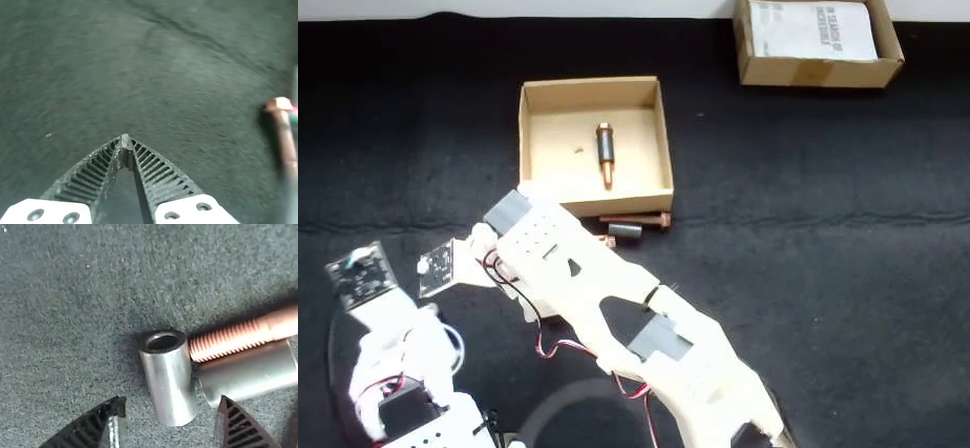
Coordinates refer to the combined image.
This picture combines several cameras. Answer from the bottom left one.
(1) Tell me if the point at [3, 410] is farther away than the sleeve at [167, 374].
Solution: Yes
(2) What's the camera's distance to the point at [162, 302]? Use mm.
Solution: 140 millimetres
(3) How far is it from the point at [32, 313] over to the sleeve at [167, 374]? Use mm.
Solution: 61 millimetres
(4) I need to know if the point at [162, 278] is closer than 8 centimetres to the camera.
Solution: No
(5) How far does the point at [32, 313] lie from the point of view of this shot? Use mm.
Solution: 145 millimetres
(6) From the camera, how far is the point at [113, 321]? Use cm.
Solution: 14.5 centimetres
